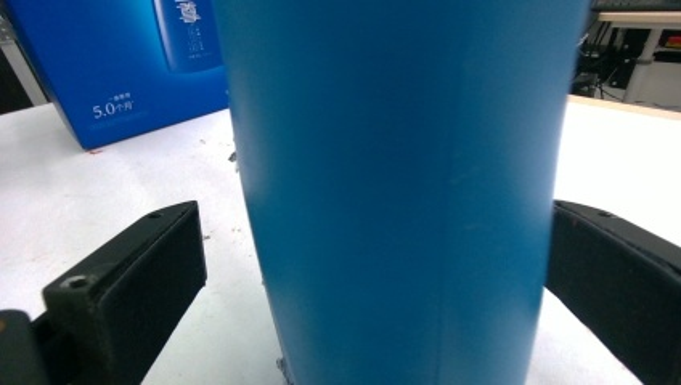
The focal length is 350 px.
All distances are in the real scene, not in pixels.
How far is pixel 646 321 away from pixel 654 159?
0.235m

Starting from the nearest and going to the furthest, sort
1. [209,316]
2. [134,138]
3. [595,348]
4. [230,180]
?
[595,348]
[209,316]
[230,180]
[134,138]

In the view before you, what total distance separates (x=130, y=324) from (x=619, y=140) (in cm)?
32.4

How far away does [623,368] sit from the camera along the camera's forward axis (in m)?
0.122

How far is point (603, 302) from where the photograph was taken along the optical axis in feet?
0.245

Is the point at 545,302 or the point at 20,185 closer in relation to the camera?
the point at 545,302

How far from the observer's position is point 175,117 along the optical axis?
1.145 feet

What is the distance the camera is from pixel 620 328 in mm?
71

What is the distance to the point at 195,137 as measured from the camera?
31.9 cm

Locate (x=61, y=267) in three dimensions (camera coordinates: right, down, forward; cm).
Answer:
(-14.7, 4.0, 18.4)

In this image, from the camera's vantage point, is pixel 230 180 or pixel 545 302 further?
pixel 230 180

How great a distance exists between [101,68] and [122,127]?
0.053m

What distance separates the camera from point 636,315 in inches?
2.64

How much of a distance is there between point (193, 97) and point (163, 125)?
0.042 meters

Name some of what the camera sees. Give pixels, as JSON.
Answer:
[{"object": "bottle", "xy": [402, 183]}]

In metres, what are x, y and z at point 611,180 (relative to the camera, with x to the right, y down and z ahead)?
(0.170, -0.007, 0.218)

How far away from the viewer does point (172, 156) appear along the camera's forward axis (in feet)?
0.950

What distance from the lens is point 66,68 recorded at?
279 millimetres
